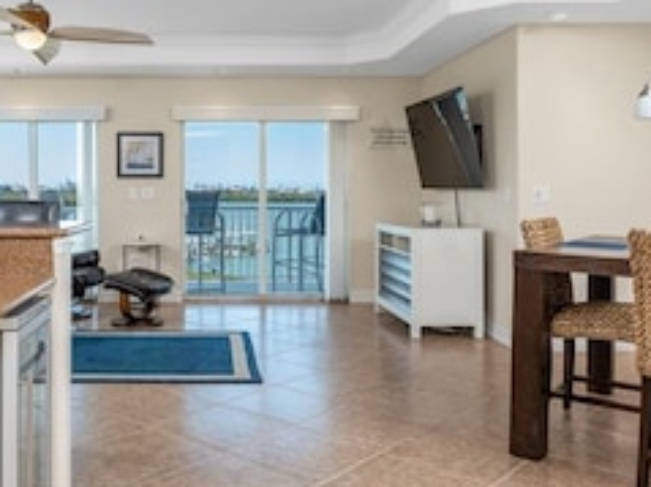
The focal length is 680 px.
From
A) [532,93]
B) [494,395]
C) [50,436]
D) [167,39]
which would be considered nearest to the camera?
[50,436]

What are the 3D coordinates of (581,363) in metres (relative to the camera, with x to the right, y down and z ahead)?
(1.63, 0.76, 5.02)

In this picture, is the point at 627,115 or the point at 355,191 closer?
the point at 627,115

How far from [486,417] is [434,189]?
10.3 ft

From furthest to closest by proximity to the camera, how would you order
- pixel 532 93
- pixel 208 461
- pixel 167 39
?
pixel 167 39, pixel 532 93, pixel 208 461

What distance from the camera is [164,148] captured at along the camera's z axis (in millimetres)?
6890

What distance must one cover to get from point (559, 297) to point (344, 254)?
3.82 meters

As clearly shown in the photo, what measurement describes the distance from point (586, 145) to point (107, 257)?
4.47 metres

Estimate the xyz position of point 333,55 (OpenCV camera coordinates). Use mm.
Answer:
(20, -1795, 6426)

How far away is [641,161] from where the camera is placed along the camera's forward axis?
5.22 metres

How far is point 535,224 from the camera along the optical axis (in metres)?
3.69

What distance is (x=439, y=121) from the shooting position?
19.0 feet

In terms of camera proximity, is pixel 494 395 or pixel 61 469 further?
pixel 494 395

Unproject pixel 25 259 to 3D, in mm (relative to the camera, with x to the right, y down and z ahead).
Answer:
(-959, 49, 2044)

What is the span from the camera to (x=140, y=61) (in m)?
6.20

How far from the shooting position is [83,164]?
685cm

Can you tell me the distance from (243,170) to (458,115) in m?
2.54

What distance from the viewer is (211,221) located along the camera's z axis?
23.4 feet

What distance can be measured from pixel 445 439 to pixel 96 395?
1.82m

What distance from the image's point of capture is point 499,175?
5435 millimetres

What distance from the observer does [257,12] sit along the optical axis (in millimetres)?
5423

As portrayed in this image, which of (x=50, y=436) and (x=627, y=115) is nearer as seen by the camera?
(x=50, y=436)

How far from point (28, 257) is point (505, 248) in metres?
4.01
